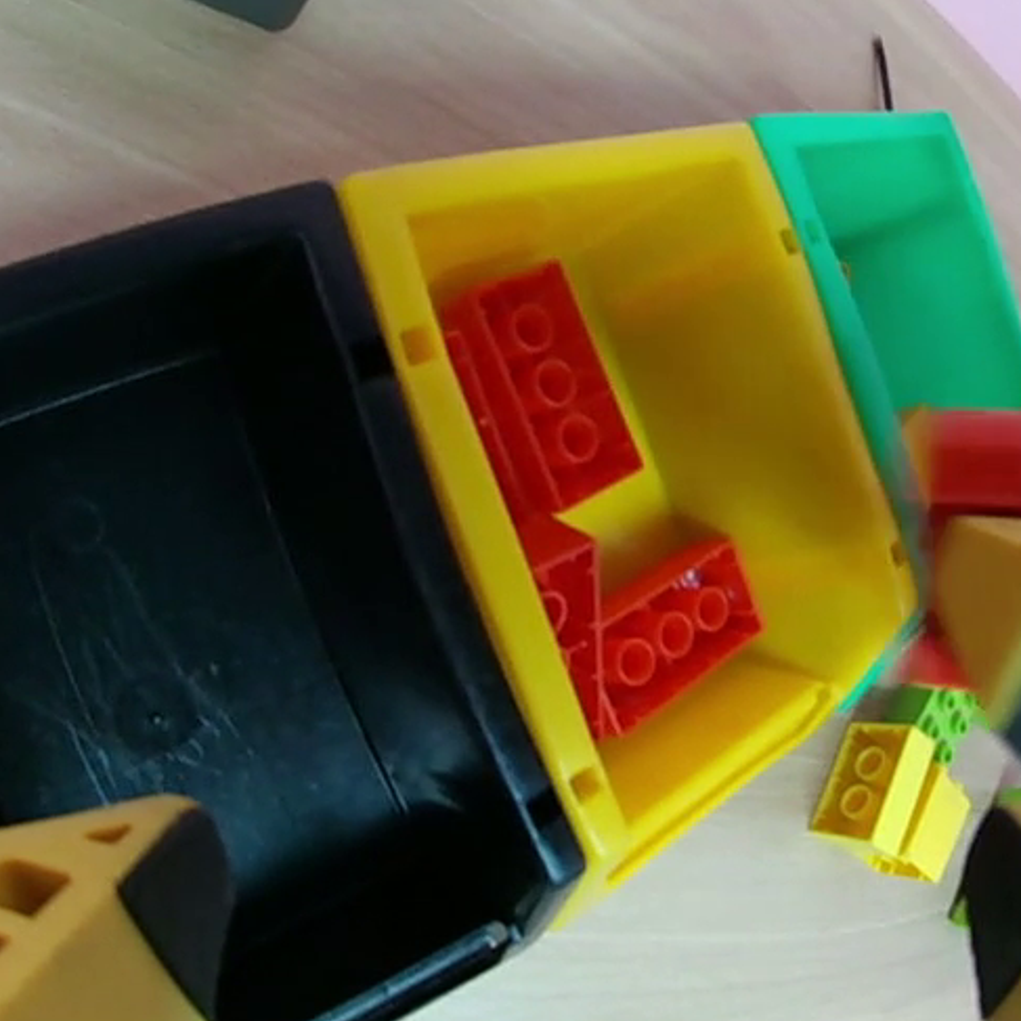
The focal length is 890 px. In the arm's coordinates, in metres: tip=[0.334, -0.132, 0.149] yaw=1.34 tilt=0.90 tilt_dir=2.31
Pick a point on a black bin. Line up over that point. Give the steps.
Black bin: pixel (59, 512)
Going straight down, the gripper lands at: (273, 725)
Offset right in the image ≈ -0.056 m
Offset up in the image ≈ 0.047 m
Image right, in the arm's axes = (cos(yaw), sin(yaw)) = (cos(1.34), sin(1.34)) = (0.229, 0.973)
Image up, in the arm's axes = (-sin(yaw), cos(yaw)) = (-0.973, 0.229)
Move = offset right × image right + offset up × image up = -0.056 × (0.229, 0.973) + 0.047 × (-0.973, 0.229) = (-0.059, -0.044) m
Goal = tip + move = (0.334, -0.132) + (-0.059, -0.044) = (0.275, -0.176) m
Distance to move = √((-0.059)² + (-0.044)²) = 0.074 m
Lined up before the move (within 0.02 m)? 0.074 ≥ 0.02, so no
